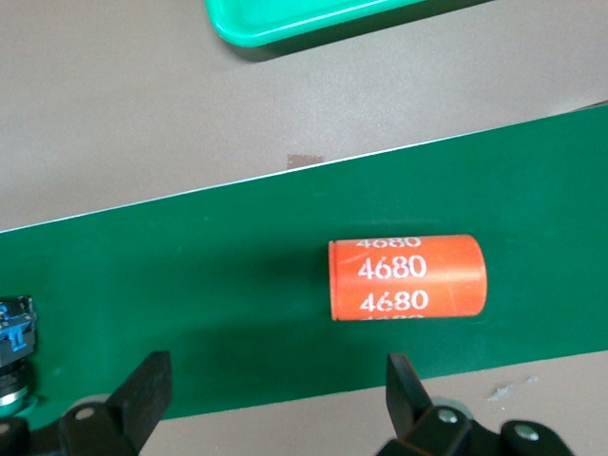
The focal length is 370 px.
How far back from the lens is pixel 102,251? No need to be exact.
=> Around 24 centimetres.
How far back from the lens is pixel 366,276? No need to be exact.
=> Around 18 centimetres.
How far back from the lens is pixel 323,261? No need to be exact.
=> Around 23 centimetres.
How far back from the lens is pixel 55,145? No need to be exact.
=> Around 30 centimetres.
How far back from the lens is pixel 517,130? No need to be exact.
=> Around 21 centimetres.
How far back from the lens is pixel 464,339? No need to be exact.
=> Around 23 centimetres.
